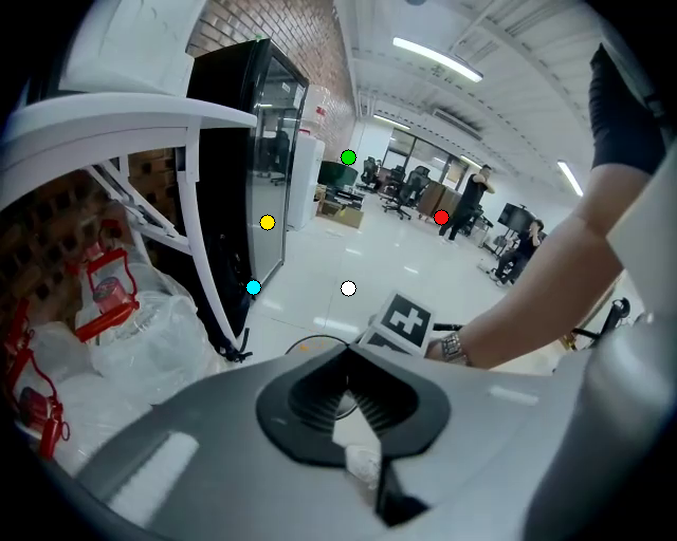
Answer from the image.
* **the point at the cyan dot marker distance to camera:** 64.2 centimetres.
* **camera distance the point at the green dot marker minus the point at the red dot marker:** 63.6 centimetres.
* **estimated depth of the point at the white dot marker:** 105.4 centimetres.
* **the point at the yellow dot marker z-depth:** 66.2 centimetres.
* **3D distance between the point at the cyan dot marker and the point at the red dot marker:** 435.1 centimetres.
